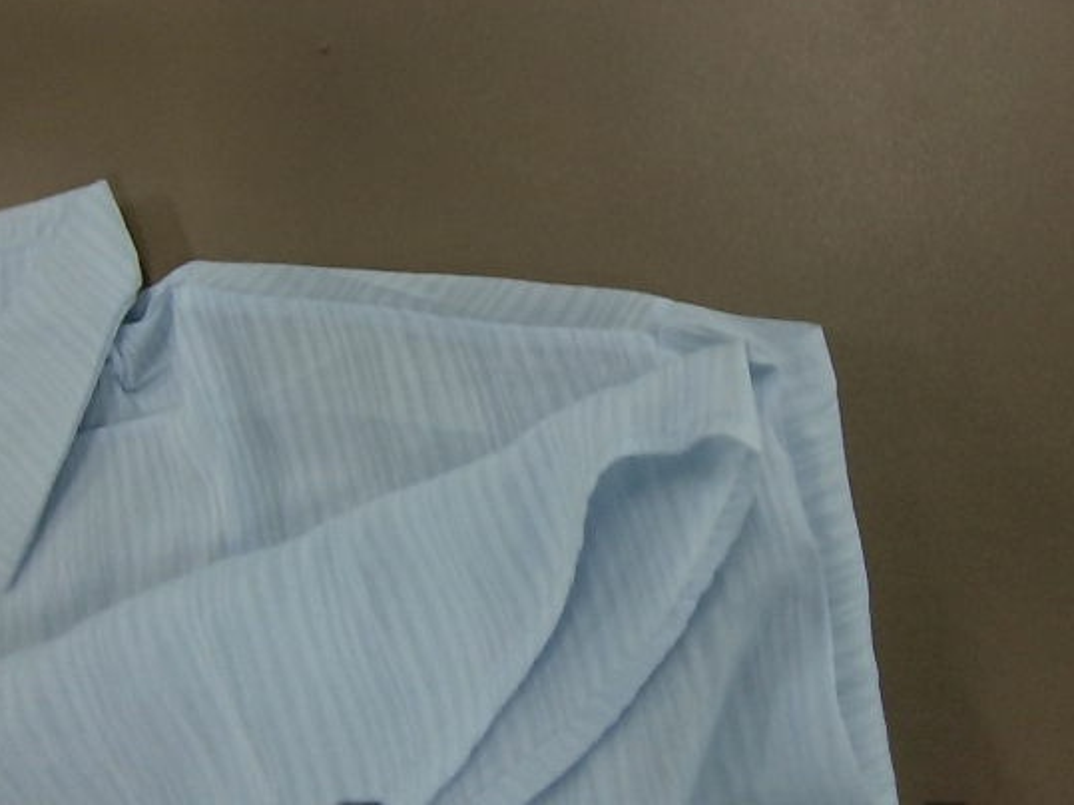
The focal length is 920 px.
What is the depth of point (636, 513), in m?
0.23
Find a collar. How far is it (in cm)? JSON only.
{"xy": [32, 337], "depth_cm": 28.1}
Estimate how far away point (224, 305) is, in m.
0.27
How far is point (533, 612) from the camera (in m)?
0.23
